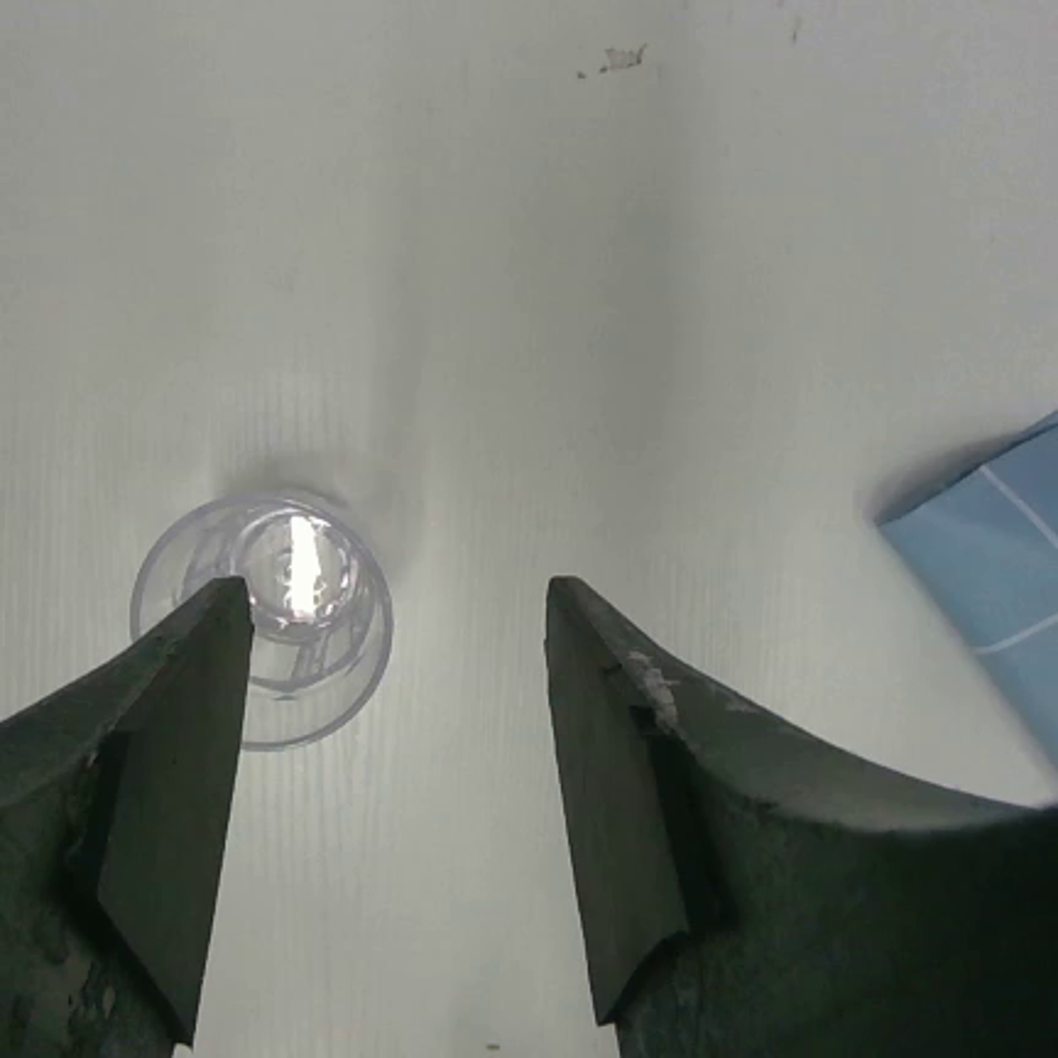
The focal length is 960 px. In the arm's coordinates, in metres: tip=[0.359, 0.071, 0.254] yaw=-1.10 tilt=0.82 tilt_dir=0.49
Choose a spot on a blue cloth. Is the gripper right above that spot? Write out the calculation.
Blue cloth: pixel (1042, 554)
Where the gripper would land: (413, 479)
Error right in the image ≈ 0.254 m
Error up in the image ≈ -0.033 m
Image right, in the arm's axes = (cos(yaw), sin(yaw)) = (cos(-1.10), sin(-1.10)) = (0.454, -0.891)
Image up, in the arm's axes = (-sin(yaw), cos(yaw)) = (0.891, 0.454)
Move = error right · image right + error up · image up = 0.254 · (0.454, -0.891) + (-0.033) · (0.891, 0.454) = (0.086, -0.241) m
New position = tip + move = (0.359, 0.071) + (0.086, -0.241) = (0.445, -0.170) m
Distance to move = √(0.086² + (-0.241)²) = 0.256 m
Lined up (within 0.02 m)? 0.256 ≥ 0.02, so no
